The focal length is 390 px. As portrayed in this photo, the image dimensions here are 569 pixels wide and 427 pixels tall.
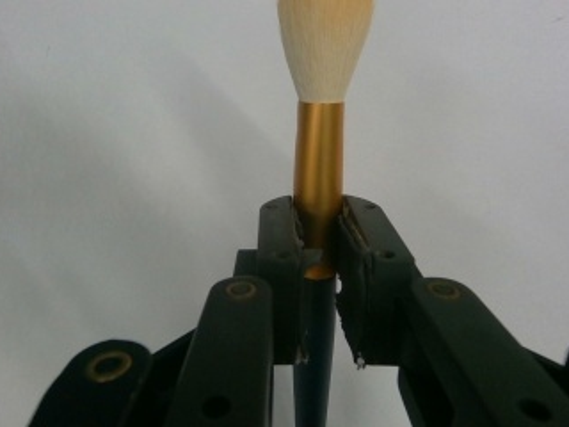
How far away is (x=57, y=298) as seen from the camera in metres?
0.170

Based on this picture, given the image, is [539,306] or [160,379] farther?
[539,306]

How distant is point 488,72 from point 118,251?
0.192 metres

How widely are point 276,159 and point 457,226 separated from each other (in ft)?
0.282

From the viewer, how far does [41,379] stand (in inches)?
6.42

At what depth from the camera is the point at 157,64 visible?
19.3cm

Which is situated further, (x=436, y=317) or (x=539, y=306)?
(x=539, y=306)

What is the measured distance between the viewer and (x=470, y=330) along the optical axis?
0.201 ft

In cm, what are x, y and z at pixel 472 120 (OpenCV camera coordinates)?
(8.7, -4.3, 17.9)

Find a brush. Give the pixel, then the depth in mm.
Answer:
(324, 54), 83 mm

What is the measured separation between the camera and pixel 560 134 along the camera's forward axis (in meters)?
0.176

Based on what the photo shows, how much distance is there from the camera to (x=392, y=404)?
154 millimetres

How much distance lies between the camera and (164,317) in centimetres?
16.6

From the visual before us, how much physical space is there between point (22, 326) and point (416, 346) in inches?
6.79

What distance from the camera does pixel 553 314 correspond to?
159 mm

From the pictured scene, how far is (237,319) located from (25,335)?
15.2 cm

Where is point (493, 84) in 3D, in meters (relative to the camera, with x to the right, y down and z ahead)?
(0.099, -0.061, 0.183)

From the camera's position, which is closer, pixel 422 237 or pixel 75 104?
pixel 422 237
